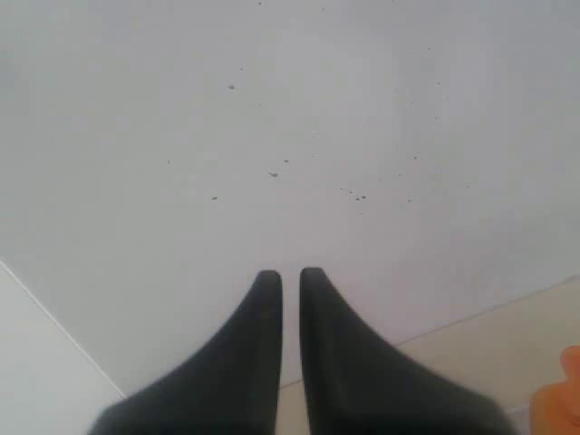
Q1. Work out how far pixel [468, 271] is from the camera's viewpoint. [millimetres] Return JSON.
A1. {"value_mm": 747}

Q2. what depth is pixel [62, 327] at
[millimetres] Return JSON.
A2. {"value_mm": 723}

Q3. Does the camera see pixel [30, 421] at a greater distance than pixel [265, 236]? Return JSON.
A3. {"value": true}

Q4. What's the depth to pixel [344, 233] in millimetres? Return JSON.
A4. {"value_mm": 695}

Q5. Tell me how far it is between pixel [265, 236] and pixel [28, 100]. [millimetres] Return JSON.
A5. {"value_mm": 366}

